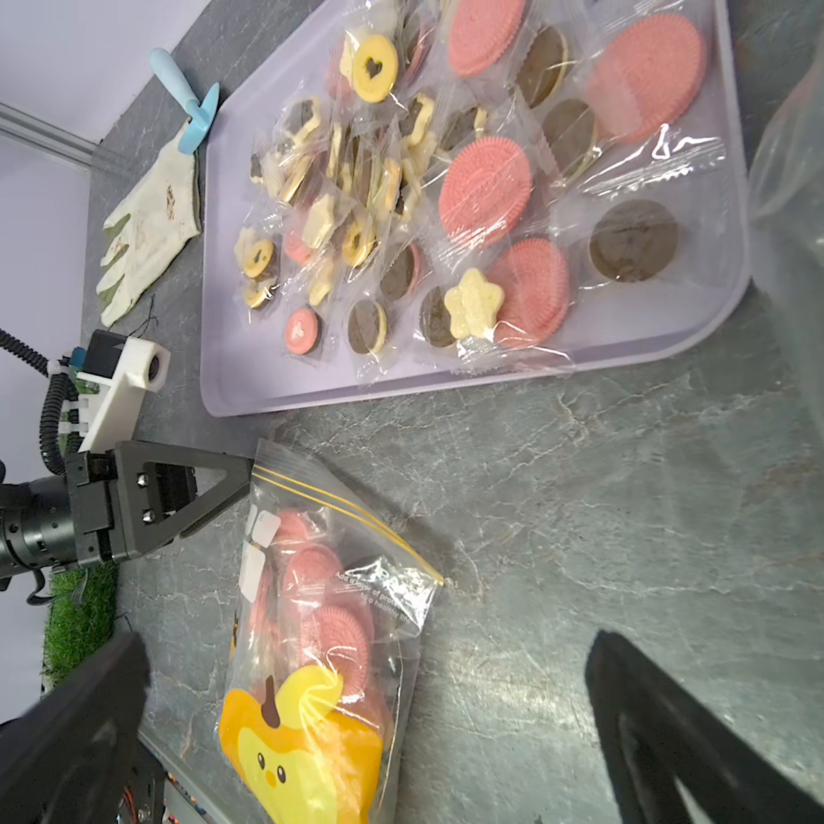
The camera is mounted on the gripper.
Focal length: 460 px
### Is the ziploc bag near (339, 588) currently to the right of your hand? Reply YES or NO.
NO.

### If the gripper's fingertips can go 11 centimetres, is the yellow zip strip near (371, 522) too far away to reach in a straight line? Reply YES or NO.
YES.

